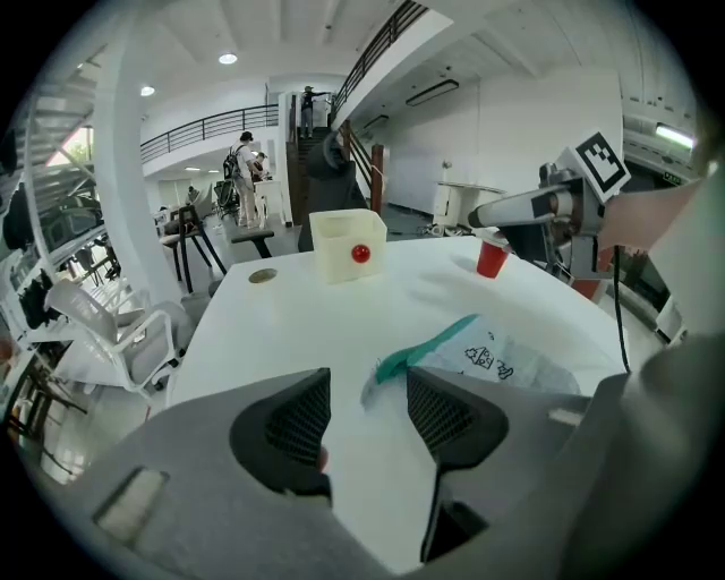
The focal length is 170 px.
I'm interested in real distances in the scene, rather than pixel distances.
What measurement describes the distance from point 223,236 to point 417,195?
4003 mm

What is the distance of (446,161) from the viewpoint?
2118 millimetres

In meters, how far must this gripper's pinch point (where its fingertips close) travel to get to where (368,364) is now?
0.064

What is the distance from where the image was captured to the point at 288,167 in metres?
2.149

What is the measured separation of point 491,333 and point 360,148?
3.987 metres

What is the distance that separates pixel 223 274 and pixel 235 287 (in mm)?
1440

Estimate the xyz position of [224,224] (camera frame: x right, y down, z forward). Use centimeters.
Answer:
(-322.1, -138.2, 320.6)

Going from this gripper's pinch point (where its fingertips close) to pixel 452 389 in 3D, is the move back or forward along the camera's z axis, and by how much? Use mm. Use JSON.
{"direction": "back", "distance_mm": 48}

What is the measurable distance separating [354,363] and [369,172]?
3349 mm

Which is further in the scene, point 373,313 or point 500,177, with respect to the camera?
point 500,177

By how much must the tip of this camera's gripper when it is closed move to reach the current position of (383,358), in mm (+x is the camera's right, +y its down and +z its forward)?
(13, 26, 63)

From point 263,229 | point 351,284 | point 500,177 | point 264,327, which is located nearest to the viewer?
point 264,327

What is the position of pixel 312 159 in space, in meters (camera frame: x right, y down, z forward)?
(-0.222, -0.541, 0.624)

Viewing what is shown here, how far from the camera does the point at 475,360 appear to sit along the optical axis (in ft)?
0.436

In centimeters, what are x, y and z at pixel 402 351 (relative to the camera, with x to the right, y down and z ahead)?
(3.8, 6.5, 15.7)

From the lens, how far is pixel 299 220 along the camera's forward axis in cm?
265.7

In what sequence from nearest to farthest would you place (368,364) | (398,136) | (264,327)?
1. (368,364)
2. (264,327)
3. (398,136)

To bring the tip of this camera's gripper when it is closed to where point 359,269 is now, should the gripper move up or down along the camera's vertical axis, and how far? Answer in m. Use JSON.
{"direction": "up", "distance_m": 0.080}

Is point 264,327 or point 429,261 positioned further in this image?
point 429,261

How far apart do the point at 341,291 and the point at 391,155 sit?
5278 millimetres

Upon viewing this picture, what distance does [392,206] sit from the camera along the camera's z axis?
14.745 feet

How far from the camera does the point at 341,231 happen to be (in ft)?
1.022

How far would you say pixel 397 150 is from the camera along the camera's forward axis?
148.04 inches

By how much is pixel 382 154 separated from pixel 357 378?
10.436 feet

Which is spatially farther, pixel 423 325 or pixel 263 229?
pixel 263 229

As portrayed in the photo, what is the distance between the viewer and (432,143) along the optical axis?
105.50 inches

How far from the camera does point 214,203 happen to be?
3874 mm
